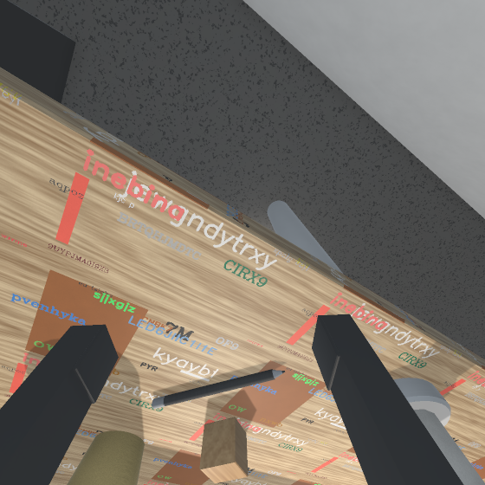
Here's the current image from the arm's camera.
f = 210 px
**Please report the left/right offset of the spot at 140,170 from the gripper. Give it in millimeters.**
left by 44 millimeters

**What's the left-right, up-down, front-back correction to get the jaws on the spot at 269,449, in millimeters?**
right by 50 millimeters, down by 276 millimeters, forward by 60 millimeters

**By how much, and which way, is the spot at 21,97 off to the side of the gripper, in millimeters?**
left by 97 millimeters

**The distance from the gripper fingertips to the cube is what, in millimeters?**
204 millimeters

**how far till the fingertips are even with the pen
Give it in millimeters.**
55 millimeters

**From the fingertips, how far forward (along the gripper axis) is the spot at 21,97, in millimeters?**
66 millimeters

